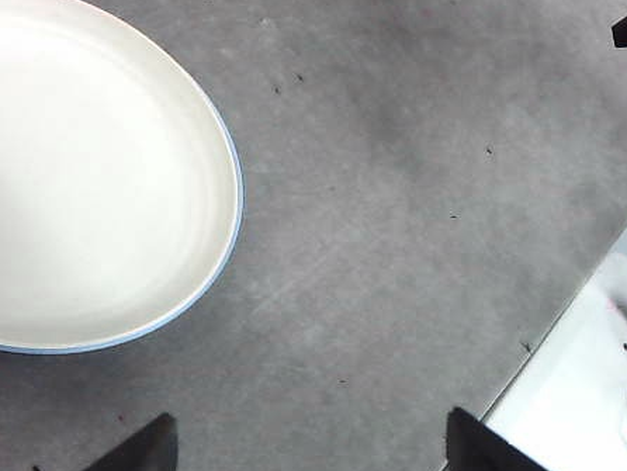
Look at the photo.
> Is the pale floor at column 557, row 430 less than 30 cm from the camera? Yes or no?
No
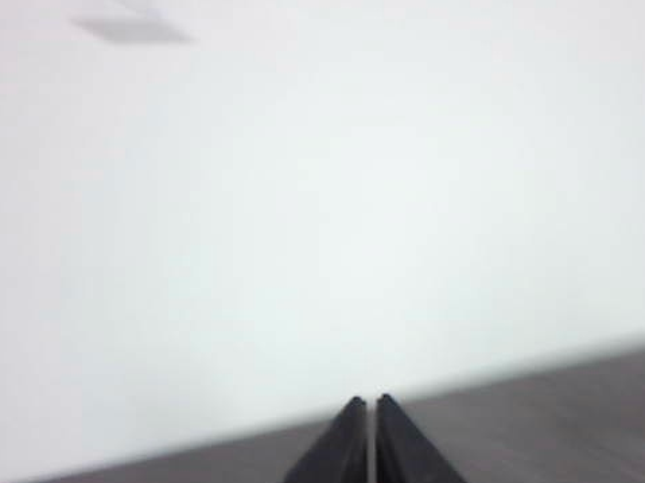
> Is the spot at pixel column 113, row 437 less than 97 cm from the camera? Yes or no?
Yes
